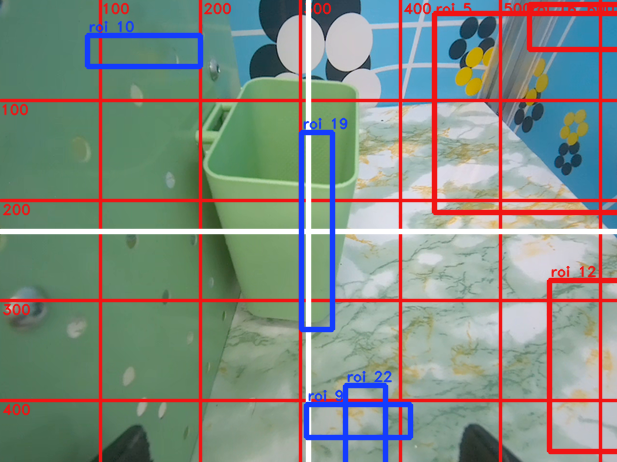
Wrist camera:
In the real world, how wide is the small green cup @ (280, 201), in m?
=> 0.057
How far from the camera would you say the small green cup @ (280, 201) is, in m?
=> 0.130
